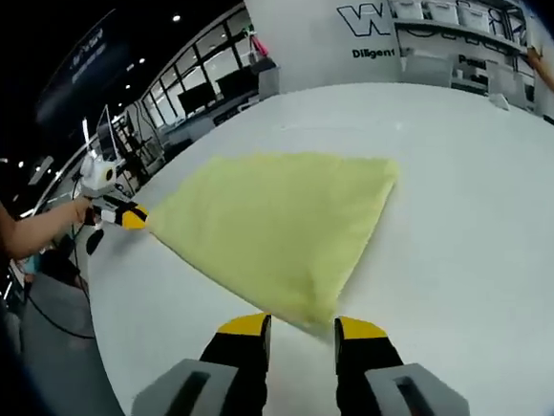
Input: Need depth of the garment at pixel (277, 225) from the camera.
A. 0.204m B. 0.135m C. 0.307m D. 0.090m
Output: A.
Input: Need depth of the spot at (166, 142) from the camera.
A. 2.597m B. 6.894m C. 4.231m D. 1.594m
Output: A.
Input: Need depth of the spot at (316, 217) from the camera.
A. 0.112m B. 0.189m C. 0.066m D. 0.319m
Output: B.
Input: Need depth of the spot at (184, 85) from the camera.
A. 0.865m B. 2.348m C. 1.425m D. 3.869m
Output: D.
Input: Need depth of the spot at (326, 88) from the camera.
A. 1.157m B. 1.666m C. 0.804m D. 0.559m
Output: C.
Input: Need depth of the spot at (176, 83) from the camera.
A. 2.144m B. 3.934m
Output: B.
